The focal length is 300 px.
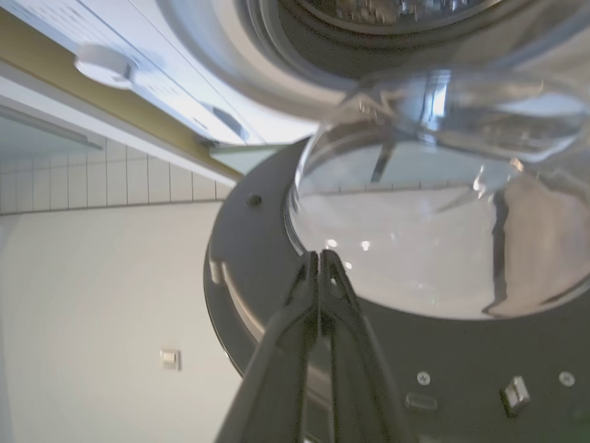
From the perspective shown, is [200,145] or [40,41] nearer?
[40,41]

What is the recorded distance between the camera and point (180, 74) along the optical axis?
34.5 centimetres

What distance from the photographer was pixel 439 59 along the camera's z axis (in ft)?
1.08

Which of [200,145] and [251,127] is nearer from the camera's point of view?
[251,127]

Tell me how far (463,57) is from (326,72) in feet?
0.51

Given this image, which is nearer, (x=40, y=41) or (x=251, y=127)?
(x=40, y=41)

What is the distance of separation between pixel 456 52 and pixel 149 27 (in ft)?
1.02

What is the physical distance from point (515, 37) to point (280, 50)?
0.24m

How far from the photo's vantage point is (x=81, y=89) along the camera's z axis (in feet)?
1.08

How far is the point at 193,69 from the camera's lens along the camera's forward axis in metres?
0.34

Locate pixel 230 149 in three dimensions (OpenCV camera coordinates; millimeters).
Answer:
(-121, -135, 576)

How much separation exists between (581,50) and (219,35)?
1.204ft

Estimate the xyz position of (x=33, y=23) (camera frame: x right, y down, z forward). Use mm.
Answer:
(-228, -173, 265)

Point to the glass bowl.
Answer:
(452, 216)

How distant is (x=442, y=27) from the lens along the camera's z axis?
0.28 metres

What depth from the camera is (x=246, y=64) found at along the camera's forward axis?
324 mm

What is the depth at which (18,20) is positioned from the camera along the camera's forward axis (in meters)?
0.26

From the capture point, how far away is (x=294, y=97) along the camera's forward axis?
0.39 m
